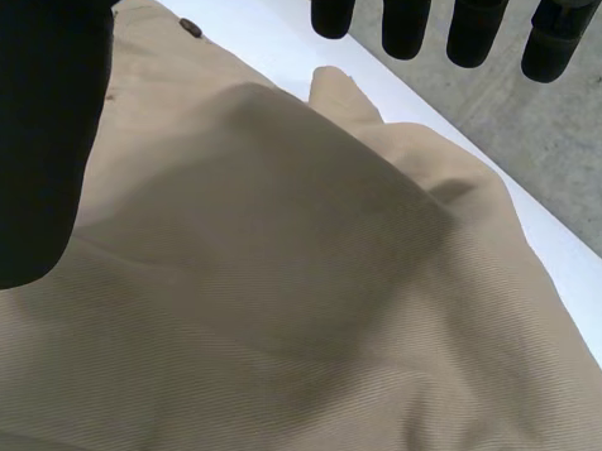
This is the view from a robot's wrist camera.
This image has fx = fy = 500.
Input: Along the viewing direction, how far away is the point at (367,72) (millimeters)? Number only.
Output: 664
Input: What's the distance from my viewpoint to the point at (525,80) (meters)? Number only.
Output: 0.625
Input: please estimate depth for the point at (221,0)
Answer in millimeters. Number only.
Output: 584
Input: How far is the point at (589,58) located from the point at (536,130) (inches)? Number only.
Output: 3.9
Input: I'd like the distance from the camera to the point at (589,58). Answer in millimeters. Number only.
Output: 577
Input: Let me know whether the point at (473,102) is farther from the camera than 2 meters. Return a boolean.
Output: False
